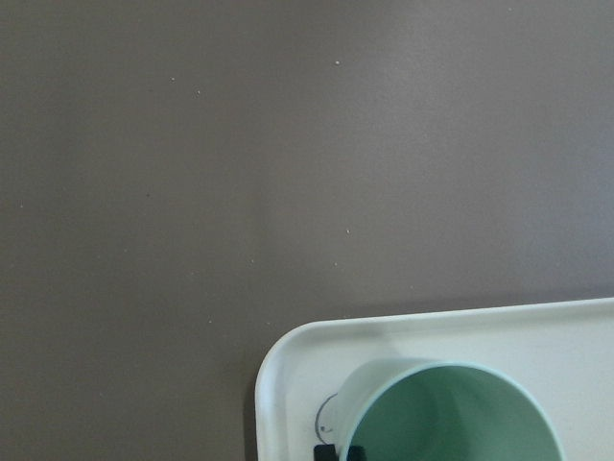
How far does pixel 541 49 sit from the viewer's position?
0.987 ft

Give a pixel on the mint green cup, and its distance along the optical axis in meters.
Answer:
[451,423], 0.216 meters

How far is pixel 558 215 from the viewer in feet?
0.898

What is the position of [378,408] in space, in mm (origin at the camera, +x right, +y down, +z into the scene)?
(36, 89, 226)

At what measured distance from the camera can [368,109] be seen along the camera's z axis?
27.6 centimetres

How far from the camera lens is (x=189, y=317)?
0.237 meters

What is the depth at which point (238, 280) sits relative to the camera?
0.801 ft

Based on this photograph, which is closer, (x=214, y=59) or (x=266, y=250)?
(x=266, y=250)

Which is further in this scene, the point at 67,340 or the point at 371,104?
the point at 371,104

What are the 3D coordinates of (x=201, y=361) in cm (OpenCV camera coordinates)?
(-5.5, 6.7, 23.3)

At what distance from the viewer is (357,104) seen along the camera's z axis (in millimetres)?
277

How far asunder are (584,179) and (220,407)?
25.8 cm

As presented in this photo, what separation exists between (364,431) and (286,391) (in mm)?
44

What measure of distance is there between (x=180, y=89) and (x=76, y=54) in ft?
0.214

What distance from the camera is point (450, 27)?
29.7 centimetres

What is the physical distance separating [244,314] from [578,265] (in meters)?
0.201

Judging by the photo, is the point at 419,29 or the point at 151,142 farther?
the point at 419,29

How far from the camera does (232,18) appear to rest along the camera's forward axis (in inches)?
11.05
